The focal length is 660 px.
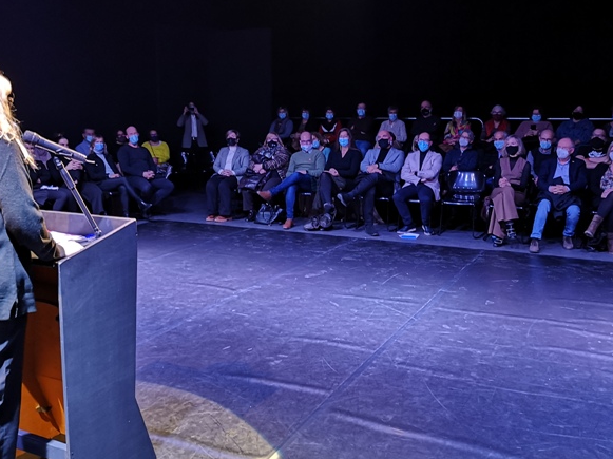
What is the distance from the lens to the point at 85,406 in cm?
231

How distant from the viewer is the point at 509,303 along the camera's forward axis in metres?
5.01

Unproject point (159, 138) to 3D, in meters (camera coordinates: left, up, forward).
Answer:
(2.54, 1.57, 11.40)

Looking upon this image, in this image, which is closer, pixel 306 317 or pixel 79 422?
pixel 79 422

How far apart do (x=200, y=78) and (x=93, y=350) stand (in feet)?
34.7

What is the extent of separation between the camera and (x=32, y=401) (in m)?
2.62

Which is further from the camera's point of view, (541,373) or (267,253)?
(267,253)

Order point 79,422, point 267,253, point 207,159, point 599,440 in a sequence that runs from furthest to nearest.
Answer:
1. point 207,159
2. point 267,253
3. point 599,440
4. point 79,422

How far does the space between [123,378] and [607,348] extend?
2.99m

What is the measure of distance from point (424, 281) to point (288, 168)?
138 inches

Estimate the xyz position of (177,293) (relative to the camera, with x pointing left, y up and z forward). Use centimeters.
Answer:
(103, -51, 531)

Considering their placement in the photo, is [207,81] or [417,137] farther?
[207,81]

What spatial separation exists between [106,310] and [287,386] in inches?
56.1

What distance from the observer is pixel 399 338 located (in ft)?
14.0

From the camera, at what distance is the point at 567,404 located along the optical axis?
332 centimetres

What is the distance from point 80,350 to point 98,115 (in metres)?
8.67

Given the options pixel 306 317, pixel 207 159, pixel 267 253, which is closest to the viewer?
pixel 306 317

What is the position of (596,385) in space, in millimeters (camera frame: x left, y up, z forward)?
(-1540, -827, 3541)

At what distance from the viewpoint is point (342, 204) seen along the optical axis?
830 cm

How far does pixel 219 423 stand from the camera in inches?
123

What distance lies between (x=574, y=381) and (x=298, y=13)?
9813 mm

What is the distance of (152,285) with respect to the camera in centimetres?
556

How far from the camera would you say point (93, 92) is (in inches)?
399
